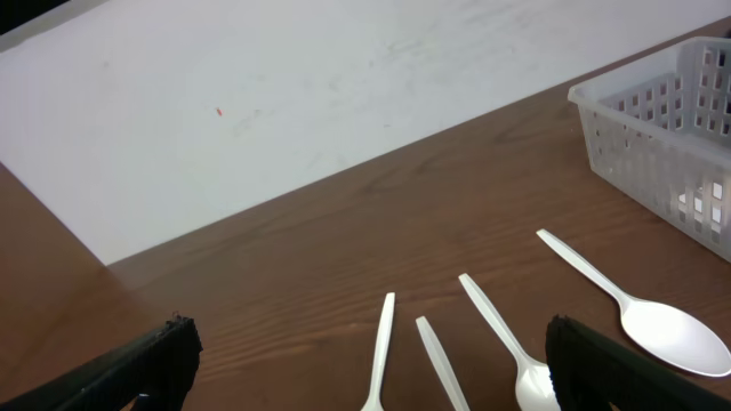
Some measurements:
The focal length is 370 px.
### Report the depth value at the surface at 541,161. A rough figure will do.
Judging by eye, the surface at 541,161 is 43 cm from the camera.

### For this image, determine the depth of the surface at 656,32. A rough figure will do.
From the lens, the surface at 656,32 is about 54 cm away.

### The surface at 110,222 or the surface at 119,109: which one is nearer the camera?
Between the surface at 119,109 and the surface at 110,222, the nearer to the camera turns out to be the surface at 119,109.

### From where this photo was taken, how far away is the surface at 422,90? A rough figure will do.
In this image, the depth of the surface at 422,90 is roughly 55 cm.

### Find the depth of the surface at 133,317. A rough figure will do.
The camera is separated from the surface at 133,317 by 49 cm.

